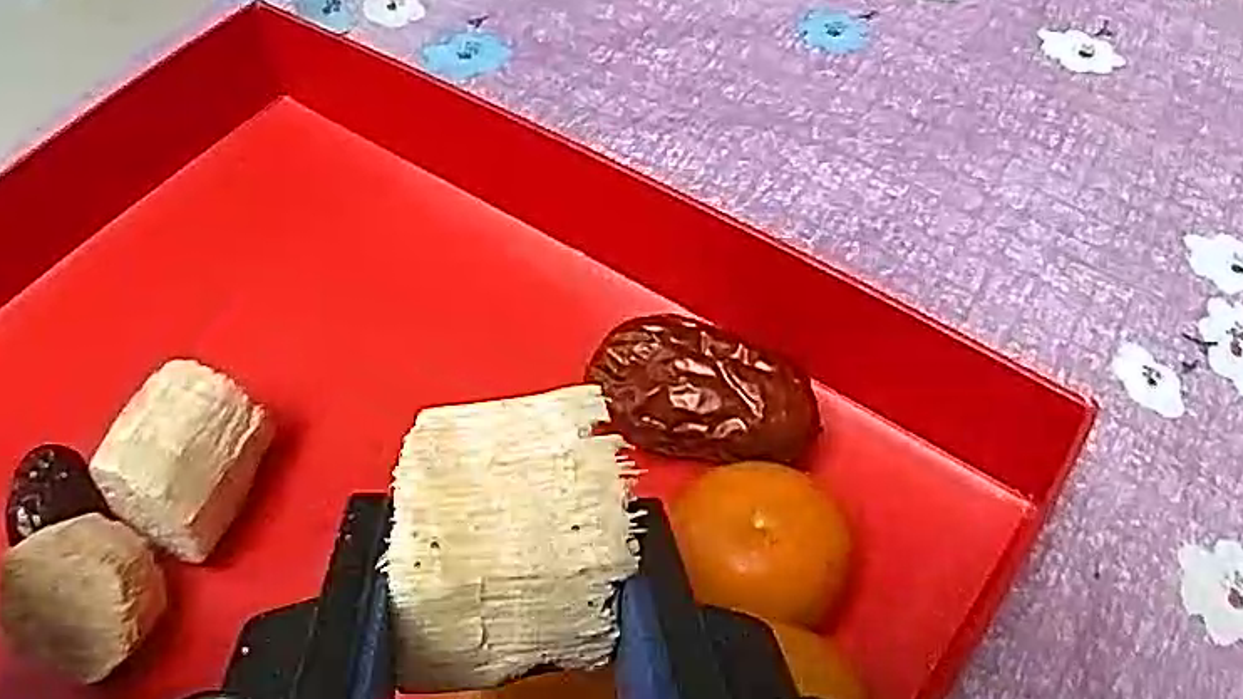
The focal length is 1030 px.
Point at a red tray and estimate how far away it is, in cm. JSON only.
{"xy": [299, 210], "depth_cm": 26.2}
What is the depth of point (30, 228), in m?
0.250
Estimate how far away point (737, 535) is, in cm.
15.9
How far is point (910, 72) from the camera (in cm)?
27.1
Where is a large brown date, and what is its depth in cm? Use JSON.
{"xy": [697, 391], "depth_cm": 18.1}
